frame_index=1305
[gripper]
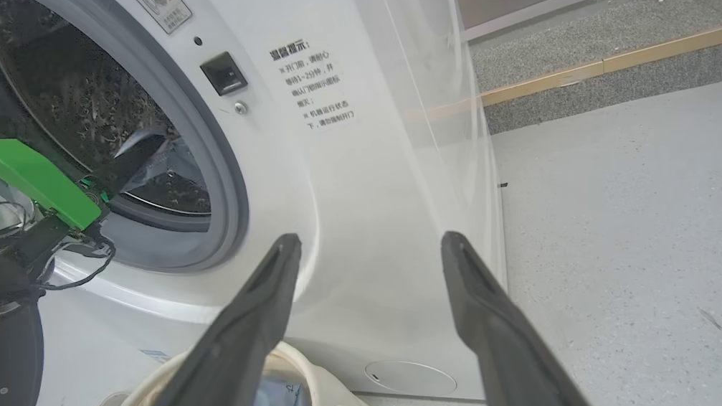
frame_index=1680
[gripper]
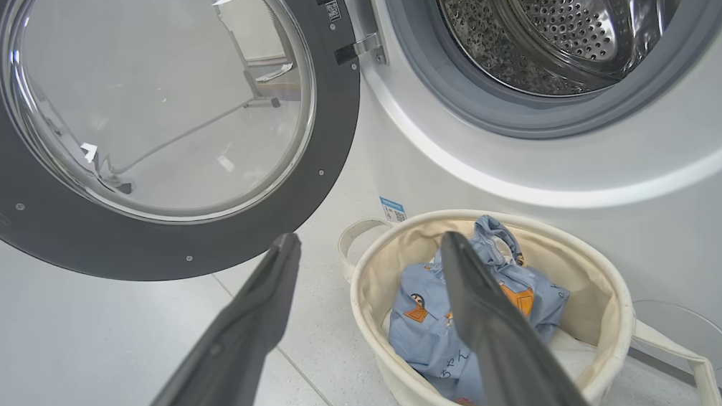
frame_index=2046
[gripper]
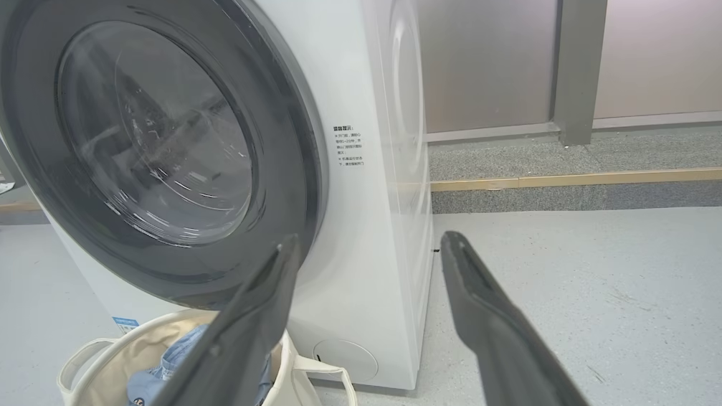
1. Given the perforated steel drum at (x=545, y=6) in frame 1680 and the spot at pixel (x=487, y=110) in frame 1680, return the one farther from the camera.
The perforated steel drum at (x=545, y=6) in frame 1680.
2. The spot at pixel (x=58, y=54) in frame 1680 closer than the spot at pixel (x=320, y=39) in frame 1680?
Yes.
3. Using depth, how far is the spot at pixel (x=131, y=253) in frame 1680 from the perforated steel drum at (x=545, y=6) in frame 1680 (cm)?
70.3 cm.
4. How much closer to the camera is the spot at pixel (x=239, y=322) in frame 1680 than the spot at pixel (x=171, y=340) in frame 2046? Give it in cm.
51.4 cm.
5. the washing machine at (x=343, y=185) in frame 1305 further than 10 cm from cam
Yes.
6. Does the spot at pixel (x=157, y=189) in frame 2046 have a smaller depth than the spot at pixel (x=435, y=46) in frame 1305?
No.
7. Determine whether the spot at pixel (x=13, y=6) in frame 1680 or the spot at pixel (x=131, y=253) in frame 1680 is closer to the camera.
The spot at pixel (x=13, y=6) in frame 1680.
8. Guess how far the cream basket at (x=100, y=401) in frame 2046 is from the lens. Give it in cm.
48.9 cm.
